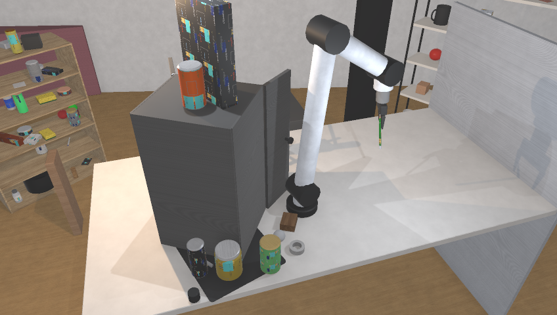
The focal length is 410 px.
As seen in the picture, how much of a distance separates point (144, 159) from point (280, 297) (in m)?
1.243

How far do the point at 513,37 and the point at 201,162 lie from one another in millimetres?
1334

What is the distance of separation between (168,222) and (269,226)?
1.189 ft

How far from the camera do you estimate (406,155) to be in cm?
186.0

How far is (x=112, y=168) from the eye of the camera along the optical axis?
1.773 m

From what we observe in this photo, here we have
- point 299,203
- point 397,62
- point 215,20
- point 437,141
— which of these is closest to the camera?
point 215,20

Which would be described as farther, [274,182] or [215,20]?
[274,182]

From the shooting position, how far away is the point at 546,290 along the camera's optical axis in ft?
7.138

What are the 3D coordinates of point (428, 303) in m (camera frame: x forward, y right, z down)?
(2.110, 0.770, 0.749)

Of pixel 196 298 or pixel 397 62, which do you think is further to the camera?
pixel 397 62

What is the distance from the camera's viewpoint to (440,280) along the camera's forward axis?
222.6 centimetres

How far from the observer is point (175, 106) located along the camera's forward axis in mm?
1155

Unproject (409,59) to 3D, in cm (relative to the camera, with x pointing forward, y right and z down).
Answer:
(278.1, 88.6, -66.4)

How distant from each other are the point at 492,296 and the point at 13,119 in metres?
2.839

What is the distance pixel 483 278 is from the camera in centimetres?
205.0

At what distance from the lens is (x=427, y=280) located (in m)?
2.225

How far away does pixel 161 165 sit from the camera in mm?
1203
